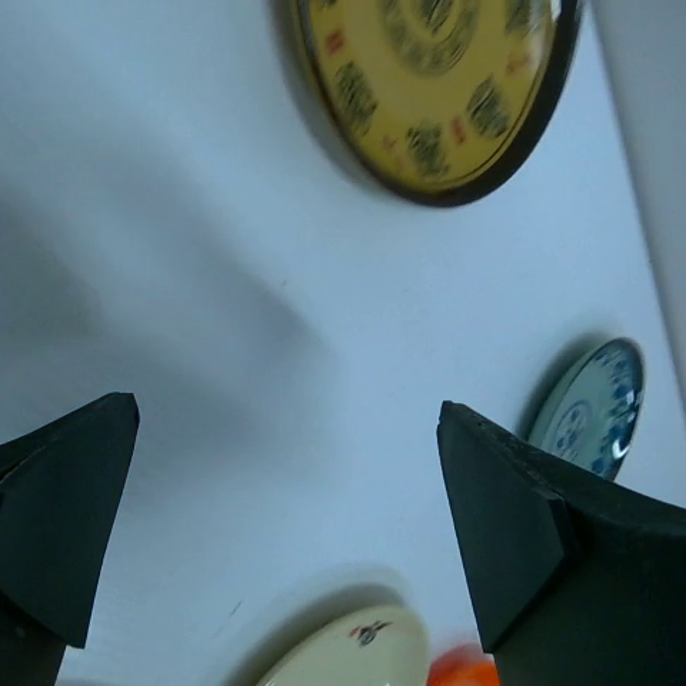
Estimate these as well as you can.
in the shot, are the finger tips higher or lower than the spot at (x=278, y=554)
higher

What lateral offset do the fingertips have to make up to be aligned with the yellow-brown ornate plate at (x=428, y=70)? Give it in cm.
4.9 centimetres to the right

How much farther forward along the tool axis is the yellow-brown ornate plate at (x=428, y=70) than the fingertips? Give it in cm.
12.4 centimetres

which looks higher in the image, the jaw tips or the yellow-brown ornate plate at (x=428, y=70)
the yellow-brown ornate plate at (x=428, y=70)

